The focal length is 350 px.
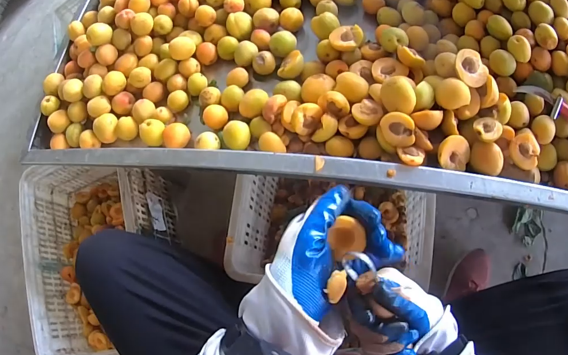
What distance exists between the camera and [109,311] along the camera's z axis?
15.66 inches

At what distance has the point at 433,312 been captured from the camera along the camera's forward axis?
0.341 meters

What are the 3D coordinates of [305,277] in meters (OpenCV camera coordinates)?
(0.021, 0.091, 0.313)

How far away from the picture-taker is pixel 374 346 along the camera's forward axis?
0.321 meters

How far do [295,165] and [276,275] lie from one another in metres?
0.167

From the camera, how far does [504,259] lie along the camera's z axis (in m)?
0.747

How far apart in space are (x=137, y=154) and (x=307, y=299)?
0.344 m

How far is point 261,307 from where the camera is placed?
0.306m

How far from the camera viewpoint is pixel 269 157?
449 millimetres

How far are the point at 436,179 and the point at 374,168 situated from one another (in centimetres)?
7.9

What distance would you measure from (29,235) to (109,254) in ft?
1.657

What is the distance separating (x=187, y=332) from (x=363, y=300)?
231 millimetres

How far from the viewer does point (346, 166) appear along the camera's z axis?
430mm

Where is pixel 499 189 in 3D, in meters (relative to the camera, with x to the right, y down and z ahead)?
(0.275, 0.005, 0.385)

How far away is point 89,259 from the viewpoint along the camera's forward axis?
15.92 inches

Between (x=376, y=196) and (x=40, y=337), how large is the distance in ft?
2.848

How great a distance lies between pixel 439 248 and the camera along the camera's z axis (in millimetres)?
799

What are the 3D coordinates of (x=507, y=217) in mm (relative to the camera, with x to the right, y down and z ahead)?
(584, 79, 769)
